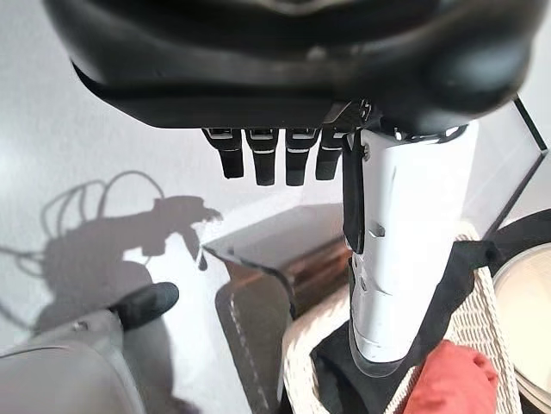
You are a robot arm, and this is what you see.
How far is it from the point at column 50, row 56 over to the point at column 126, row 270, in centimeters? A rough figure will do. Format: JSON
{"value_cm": 39}

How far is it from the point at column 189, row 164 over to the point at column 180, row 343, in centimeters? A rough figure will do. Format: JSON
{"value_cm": 34}

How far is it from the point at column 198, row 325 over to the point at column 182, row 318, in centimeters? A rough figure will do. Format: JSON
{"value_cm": 3}

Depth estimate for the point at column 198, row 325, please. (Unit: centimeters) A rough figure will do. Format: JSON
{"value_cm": 52}

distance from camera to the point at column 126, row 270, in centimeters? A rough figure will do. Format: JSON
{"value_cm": 48}

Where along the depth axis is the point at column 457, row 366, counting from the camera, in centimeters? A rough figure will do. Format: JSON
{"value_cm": 38}

